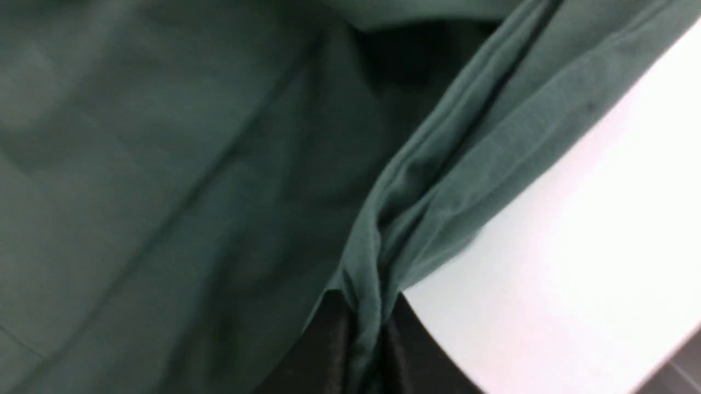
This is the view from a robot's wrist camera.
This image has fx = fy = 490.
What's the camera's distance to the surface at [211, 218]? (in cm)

The surface at [211, 218] sits about 24.7 centimeters away.

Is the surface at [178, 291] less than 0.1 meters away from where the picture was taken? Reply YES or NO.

NO

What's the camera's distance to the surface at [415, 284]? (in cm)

About 27.4 centimeters from the camera.

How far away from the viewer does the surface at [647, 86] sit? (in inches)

It's about 10.9 inches away.

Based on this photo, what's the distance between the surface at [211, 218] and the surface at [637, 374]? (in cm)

The distance is about 27.9 centimeters.

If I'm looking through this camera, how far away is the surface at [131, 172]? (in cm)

I'd say 23.5 centimeters.

